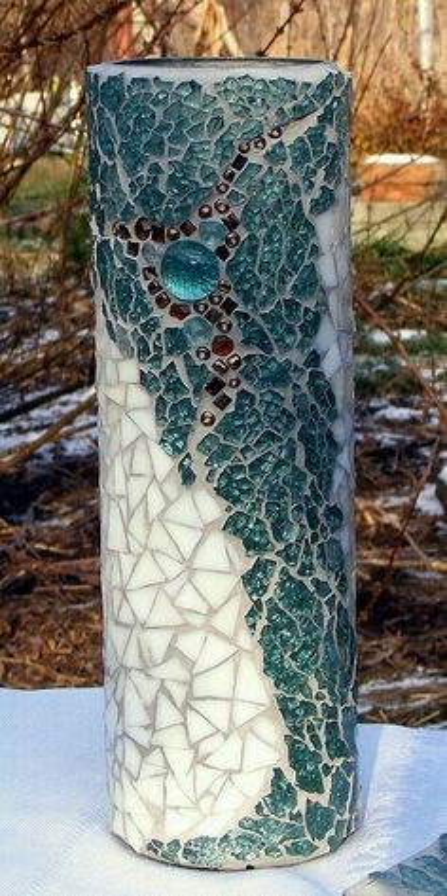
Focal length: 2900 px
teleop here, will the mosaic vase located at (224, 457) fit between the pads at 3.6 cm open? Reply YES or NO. NO
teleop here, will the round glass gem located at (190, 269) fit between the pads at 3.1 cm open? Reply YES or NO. YES
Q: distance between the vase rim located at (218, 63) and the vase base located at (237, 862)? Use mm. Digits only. 269
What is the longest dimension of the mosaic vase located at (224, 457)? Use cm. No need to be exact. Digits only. 27
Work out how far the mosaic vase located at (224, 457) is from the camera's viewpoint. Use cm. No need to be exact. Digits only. 96
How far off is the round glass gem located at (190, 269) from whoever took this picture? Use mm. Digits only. 949
